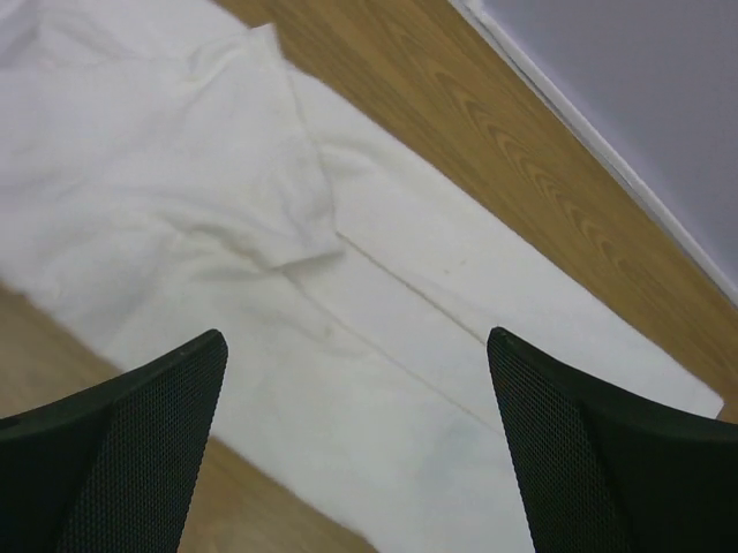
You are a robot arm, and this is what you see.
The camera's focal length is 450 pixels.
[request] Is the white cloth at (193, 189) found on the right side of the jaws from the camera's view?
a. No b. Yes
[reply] a
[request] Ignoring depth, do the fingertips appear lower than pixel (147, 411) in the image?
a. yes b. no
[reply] b
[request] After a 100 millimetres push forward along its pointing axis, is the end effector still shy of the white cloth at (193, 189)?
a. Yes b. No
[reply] a
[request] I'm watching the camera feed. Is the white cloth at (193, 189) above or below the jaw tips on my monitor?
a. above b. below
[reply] a
